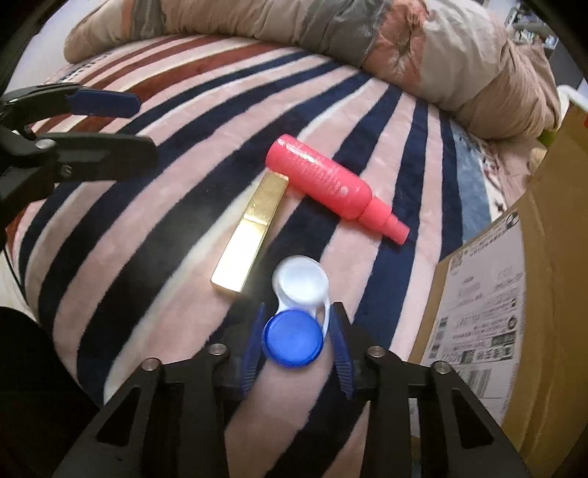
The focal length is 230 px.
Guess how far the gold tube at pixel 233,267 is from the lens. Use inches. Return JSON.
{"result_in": 4.7}
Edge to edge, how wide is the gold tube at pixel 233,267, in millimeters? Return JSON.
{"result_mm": 18}
